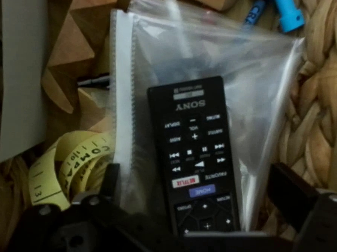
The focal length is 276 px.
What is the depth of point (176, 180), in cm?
15.7
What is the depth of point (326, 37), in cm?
15.8
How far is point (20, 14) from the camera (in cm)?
12.7
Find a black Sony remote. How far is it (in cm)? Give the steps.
Position in the image: (197, 150)
Edge pixels: (157, 163), (231, 153)
Span in pixels = √((231 − 157)² + (163 − 153)²) = 75 px
True span ≈ 4.3 cm
Distance = focal length × true span ÷ span in pixels = 276 × 4.3 ÷ 75 = 15.8 cm
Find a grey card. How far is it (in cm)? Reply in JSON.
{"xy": [23, 75], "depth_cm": 13.6}
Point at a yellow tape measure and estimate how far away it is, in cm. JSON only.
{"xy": [69, 168], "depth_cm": 14.8}
